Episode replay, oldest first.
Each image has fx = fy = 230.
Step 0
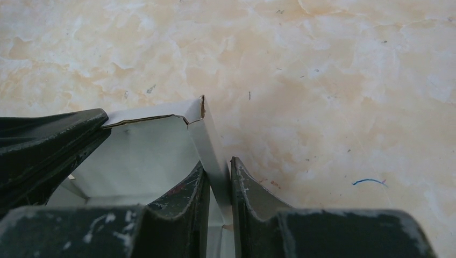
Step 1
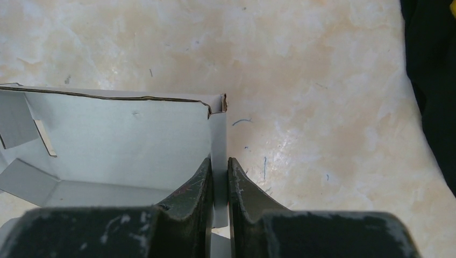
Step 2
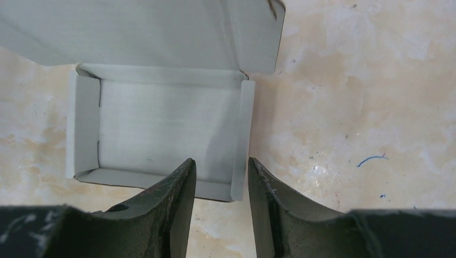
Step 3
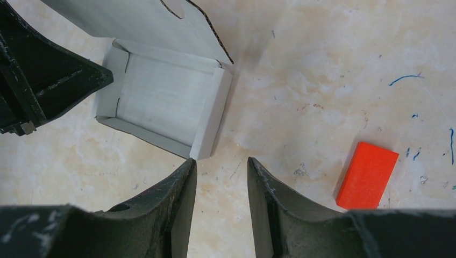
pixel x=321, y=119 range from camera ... 18.5 cm
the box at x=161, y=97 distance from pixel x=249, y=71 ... 9.4 cm
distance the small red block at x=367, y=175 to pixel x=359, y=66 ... 8.2 cm
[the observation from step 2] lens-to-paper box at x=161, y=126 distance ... 18.4 cm
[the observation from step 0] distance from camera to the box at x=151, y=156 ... 15.2 cm
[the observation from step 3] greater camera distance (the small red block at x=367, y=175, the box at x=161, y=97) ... the box
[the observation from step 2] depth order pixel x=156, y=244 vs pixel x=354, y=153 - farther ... pixel x=354, y=153
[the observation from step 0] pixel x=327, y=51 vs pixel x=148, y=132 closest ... pixel x=148, y=132
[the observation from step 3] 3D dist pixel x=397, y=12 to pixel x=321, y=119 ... 9.3 cm
